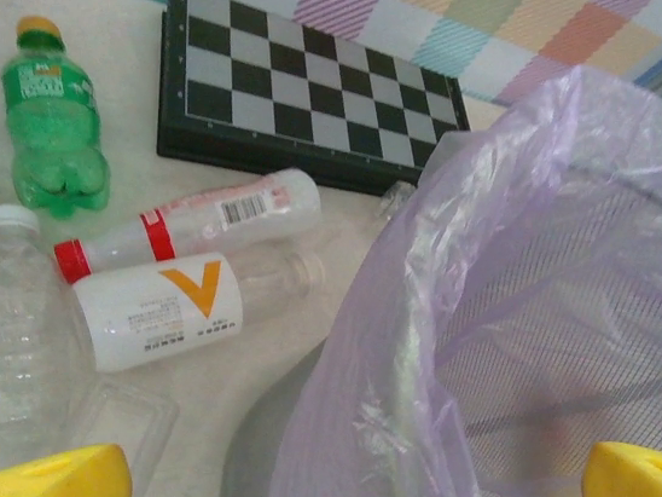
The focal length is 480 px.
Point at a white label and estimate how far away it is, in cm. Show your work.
Position in the image: (150, 312)
Endpoints: (88, 327), (237, 284)
Apparent span = √((237 − 88)² + (327 − 284)²) = 155 px
Real span ≈ 9.7 cm
Depth = focal length × real span / apparent span = 480 × 9.7 / 155 = 30.0 cm
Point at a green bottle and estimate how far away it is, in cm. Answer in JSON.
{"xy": [53, 125], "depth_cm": 32.9}
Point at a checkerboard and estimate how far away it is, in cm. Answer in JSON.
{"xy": [266, 93], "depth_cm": 45.4}
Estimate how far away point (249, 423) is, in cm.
37.1
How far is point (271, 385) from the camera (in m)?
0.392
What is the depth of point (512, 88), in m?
0.728
